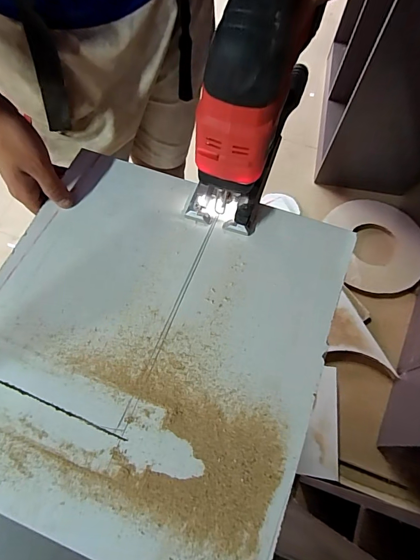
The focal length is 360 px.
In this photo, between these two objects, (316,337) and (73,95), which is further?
(73,95)

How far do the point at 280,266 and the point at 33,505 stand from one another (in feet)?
1.091

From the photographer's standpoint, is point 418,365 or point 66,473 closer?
point 66,473

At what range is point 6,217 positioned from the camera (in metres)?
1.326

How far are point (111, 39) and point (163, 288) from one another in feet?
1.045

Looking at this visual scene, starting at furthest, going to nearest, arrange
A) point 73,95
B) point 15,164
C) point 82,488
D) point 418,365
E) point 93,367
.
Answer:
point 418,365, point 73,95, point 15,164, point 93,367, point 82,488

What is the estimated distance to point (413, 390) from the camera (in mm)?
1003

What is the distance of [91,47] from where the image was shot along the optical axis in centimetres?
45.0

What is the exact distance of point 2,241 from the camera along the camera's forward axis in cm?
130.6

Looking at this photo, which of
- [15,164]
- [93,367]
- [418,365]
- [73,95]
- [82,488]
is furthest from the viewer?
[418,365]

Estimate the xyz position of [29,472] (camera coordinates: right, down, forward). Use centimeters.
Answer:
(-16.2, 17.3, 29.5)

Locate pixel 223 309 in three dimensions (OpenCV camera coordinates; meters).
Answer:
(0.013, 0.033, 0.376)

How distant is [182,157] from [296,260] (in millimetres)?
464

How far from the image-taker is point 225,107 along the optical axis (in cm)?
30.1

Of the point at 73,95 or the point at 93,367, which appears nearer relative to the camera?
the point at 93,367

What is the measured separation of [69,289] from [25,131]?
16.7 cm

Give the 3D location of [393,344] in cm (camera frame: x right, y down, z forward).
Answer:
(57.9, 21.1, 116.6)

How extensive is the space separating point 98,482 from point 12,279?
0.760 ft

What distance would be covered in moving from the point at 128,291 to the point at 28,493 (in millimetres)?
209

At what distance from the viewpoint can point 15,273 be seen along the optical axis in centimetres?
38.3

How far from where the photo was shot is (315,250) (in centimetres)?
40.9

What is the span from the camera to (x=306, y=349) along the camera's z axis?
0.360 metres

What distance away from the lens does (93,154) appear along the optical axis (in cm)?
46.4
